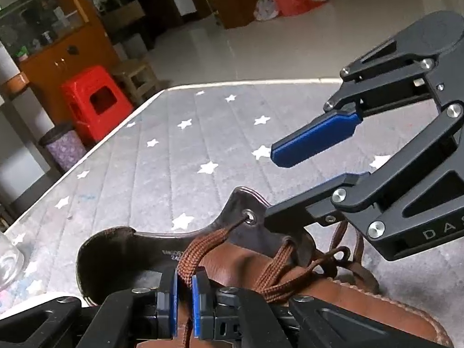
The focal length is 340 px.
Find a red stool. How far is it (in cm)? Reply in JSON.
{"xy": [97, 102], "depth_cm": 214.6}
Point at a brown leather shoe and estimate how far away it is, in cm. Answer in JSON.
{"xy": [133, 264], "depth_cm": 22.5}
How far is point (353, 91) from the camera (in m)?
0.162
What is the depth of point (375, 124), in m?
0.313
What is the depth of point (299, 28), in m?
2.699
